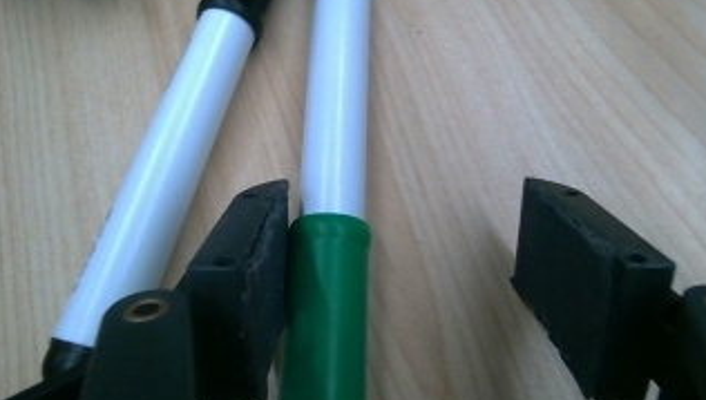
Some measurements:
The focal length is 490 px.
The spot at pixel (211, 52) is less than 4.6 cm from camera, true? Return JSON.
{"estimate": false}
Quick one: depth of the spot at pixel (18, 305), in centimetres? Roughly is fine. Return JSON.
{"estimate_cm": 11}
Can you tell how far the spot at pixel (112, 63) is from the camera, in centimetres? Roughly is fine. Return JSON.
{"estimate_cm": 13}
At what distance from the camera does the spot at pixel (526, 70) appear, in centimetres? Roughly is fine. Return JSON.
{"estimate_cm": 13}
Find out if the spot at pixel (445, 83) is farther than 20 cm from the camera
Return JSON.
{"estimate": false}
